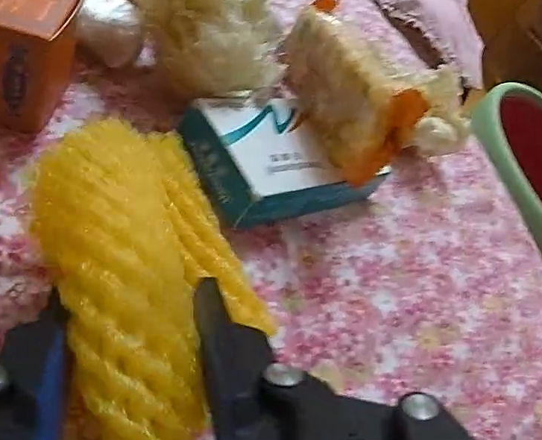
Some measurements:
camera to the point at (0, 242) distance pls Roughly 0.12 m from the viewpoint.
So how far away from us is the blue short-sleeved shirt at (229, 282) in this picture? This photo doesn't show any blue short-sleeved shirt.
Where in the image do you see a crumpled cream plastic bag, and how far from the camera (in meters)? (210, 13), 0.16 m
